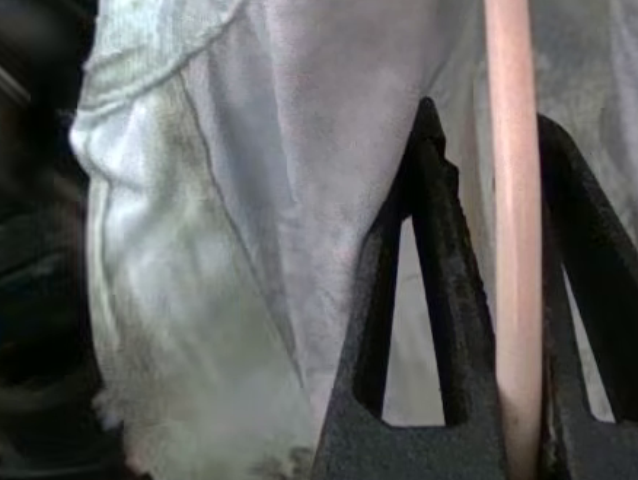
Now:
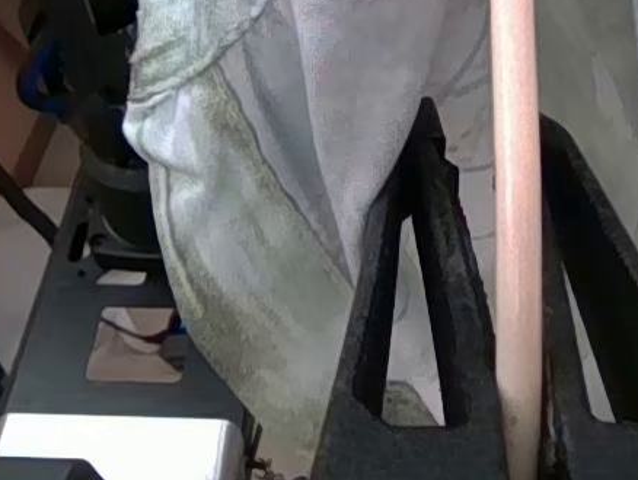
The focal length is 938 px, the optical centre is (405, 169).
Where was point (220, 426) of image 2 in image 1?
out of view
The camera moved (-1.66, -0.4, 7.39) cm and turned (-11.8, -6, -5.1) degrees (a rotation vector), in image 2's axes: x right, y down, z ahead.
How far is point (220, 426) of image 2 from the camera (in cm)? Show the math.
Same point in image 1: out of view, so can't triangulate
Estimated depth ≈ 54.1 cm
